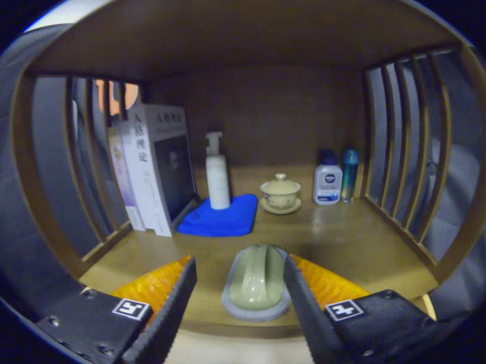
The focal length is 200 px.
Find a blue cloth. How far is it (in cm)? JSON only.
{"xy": [207, 221], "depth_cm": 35.2}
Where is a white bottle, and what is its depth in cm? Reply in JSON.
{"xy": [326, 194], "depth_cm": 41.6}
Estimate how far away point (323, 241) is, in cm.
29.3
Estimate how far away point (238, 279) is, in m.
0.181
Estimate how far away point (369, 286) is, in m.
0.172
